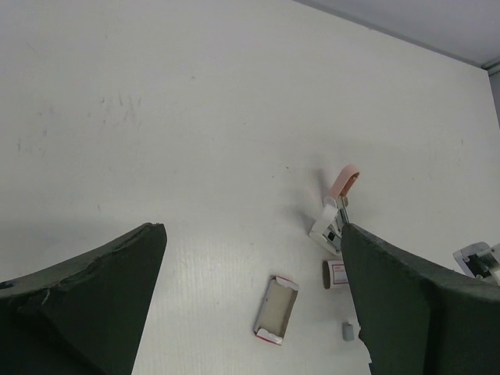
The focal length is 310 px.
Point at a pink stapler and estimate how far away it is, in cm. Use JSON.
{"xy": [325, 232], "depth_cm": 43.1}
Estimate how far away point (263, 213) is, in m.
0.41
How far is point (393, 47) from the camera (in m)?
0.60
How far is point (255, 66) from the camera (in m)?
0.45
